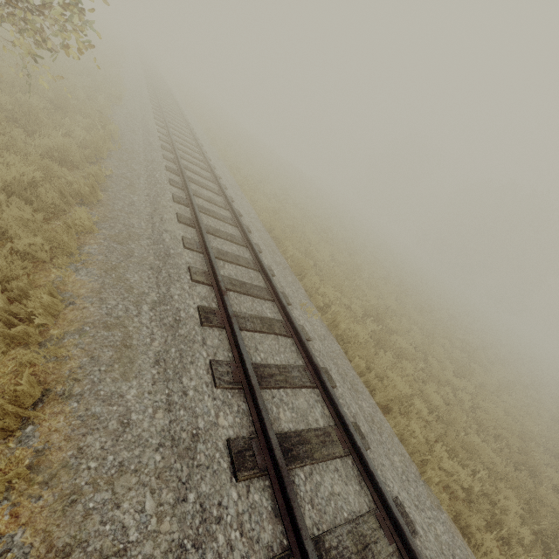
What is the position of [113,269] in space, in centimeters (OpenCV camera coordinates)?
(-264, -16, 443)

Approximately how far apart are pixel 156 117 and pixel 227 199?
749 cm

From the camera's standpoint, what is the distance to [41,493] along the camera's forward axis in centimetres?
226

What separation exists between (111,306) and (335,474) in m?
3.80

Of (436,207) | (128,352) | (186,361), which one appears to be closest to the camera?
(128,352)

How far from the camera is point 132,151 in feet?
28.8

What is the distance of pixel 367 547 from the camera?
10.3ft

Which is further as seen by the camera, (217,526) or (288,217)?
(288,217)

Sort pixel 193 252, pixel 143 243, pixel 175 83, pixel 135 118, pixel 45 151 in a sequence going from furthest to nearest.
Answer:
pixel 175 83 → pixel 135 118 → pixel 45 151 → pixel 193 252 → pixel 143 243

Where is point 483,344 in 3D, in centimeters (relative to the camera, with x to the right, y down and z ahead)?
(1433, 457, 1964)

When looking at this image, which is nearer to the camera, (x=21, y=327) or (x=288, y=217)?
(x=21, y=327)

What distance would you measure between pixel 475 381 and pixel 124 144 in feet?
51.8

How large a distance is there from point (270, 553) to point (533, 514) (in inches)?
296

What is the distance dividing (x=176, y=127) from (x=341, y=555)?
56.0 feet

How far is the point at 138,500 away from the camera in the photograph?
2.47 metres

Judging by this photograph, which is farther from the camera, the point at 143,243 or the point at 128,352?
the point at 143,243

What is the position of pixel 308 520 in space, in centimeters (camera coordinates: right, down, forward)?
(32, 262, 304)

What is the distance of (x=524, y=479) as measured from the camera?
730 cm
